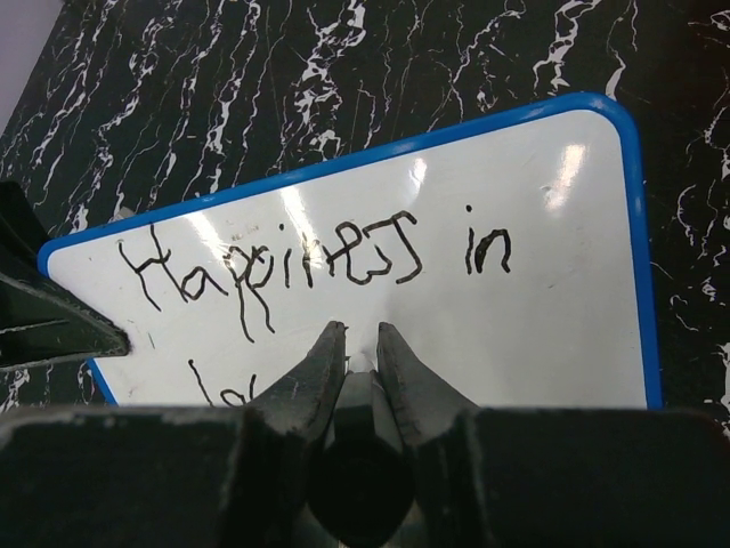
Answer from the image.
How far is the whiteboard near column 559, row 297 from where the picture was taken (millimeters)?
184 mm
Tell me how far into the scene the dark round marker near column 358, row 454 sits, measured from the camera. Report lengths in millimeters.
68 mm
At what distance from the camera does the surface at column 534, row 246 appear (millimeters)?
180 mm
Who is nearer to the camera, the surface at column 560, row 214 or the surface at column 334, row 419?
The surface at column 334, row 419
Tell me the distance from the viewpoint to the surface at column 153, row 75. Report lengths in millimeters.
527 mm
